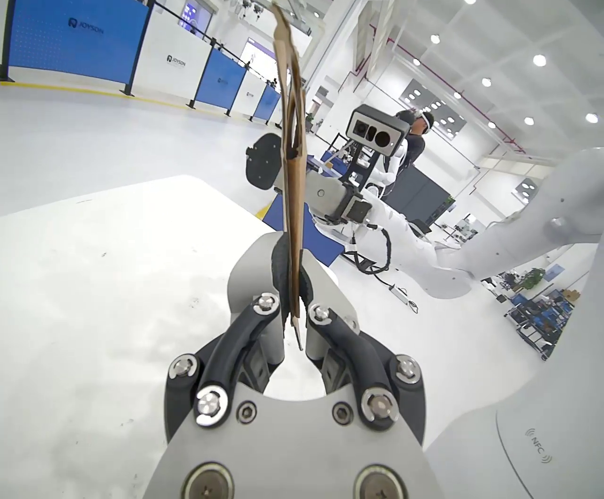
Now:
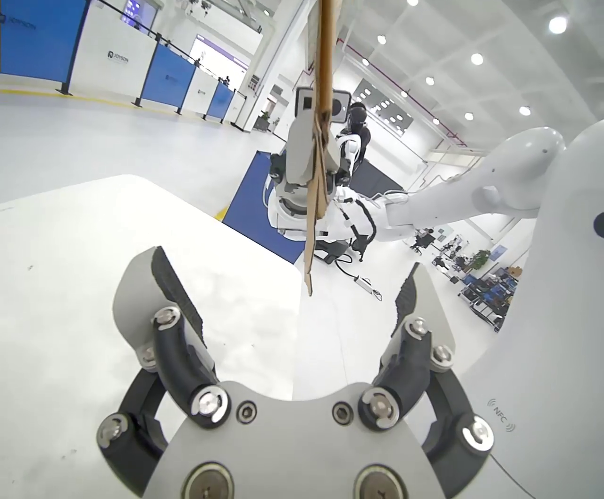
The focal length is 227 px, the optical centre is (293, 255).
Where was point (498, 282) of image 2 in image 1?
[551, 306]
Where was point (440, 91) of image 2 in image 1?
[497, 94]
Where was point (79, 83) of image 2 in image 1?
[141, 85]
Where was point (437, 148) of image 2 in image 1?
[491, 154]
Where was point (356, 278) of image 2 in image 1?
[391, 286]
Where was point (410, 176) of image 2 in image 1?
[459, 183]
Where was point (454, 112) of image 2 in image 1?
[512, 116]
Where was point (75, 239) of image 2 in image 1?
[139, 231]
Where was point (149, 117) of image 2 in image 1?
[201, 118]
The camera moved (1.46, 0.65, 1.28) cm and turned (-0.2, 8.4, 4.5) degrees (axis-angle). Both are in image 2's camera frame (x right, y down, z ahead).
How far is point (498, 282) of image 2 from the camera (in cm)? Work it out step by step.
Same point in image 1: (551, 306)
Lens distortion: too large to triangulate
Depth by eye ≈ 525.5 cm
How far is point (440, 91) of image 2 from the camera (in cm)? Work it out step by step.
Same point in image 1: (497, 94)
Lens distortion: too large to triangulate
Depth by eye ≈ 696.5 cm
